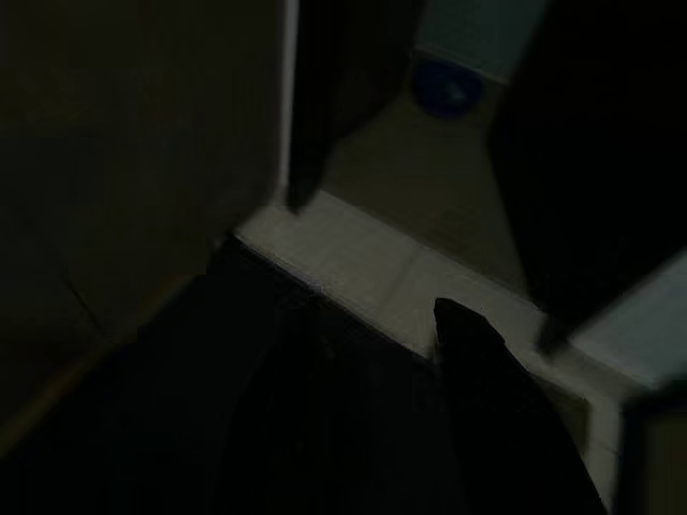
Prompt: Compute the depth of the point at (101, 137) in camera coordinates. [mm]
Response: That's 543 millimetres.

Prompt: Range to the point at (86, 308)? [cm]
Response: Close to 69.3 centimetres.

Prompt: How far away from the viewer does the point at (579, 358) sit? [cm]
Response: It's roughly 88.8 centimetres from the lens.

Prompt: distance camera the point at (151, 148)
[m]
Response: Roughly 0.626 metres from the viewpoint.

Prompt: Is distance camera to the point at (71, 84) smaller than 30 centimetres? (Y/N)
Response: N

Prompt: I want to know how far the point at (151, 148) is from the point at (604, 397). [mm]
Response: I get 996 millimetres.

